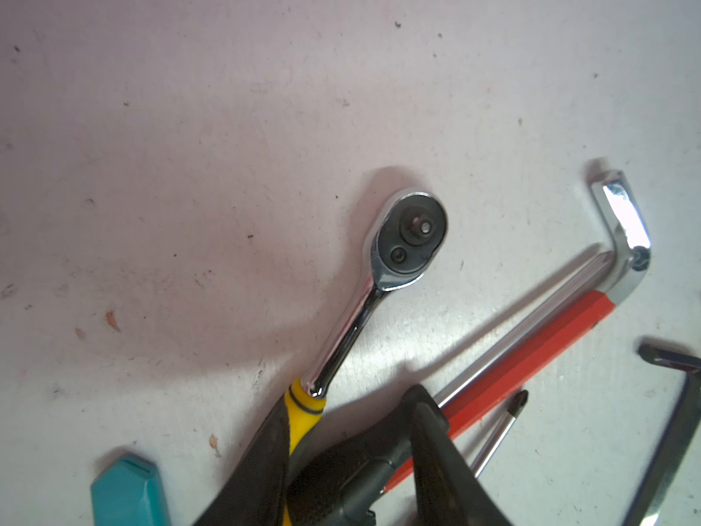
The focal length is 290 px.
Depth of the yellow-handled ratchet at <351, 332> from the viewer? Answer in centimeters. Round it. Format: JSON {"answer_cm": 12}
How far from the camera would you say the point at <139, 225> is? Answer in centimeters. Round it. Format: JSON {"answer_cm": 11}
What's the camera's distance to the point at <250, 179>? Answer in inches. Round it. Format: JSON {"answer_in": 4}
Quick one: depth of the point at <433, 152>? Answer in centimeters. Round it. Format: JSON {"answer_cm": 12}
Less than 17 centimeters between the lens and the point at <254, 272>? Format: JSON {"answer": true}
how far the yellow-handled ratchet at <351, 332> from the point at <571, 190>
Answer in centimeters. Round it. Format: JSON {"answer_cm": 11}
